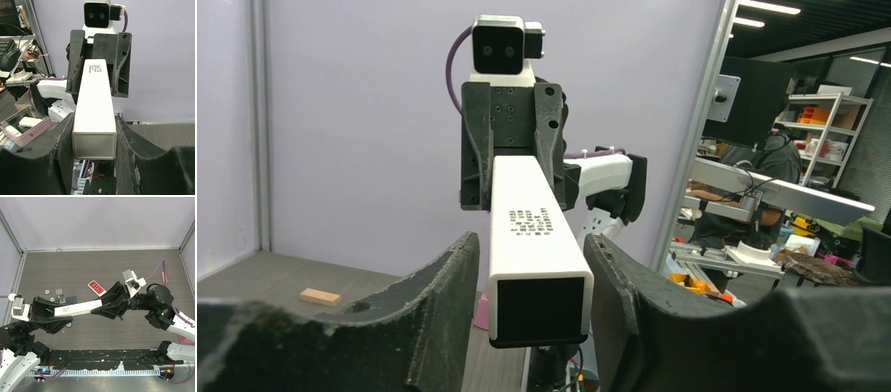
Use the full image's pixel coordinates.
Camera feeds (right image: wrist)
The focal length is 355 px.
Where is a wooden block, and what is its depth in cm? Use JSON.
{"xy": [320, 297], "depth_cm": 74.1}
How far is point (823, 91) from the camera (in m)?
4.46
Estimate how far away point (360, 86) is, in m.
0.83
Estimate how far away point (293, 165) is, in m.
0.88
